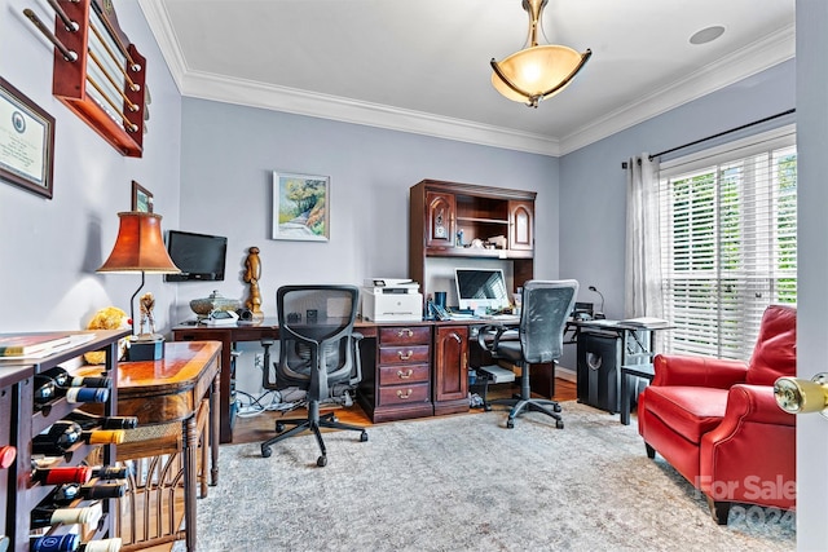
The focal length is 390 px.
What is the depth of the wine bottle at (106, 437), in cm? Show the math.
Endpoints: (81, 437), (124, 437)
True size ≈ 9.4 cm
Size in the image = 124 − 81 = 43 px
Distance = focal length × true size / size in the image = 390 × 9.4 / 43 = 85.3 cm
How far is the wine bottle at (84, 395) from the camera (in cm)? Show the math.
Endpoints: (65, 395), (108, 395)
True size ≈ 8.8 cm
Size in the image = 108 − 65 = 43 px
Distance = focal length × true size / size in the image = 390 × 8.8 / 43 = 79.8 cm
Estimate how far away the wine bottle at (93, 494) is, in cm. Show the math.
Endpoints: (52, 497), (126, 487)
True size ≈ 15.0 cm
Size in the image = √((126 − 52)² + (497 − 487)²) = 75 px
Distance = focal length × true size / size in the image = 390 × 15.0 / 75 = 78.0 cm
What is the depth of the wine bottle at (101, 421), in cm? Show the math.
Endpoints: (64, 418), (136, 427)
True size ≈ 16.7 cm
Size in the image = √((136 − 64)² + (427 − 418)²) = 73 px
Distance = focal length × true size / size in the image = 390 × 16.7 / 73 = 89.2 cm
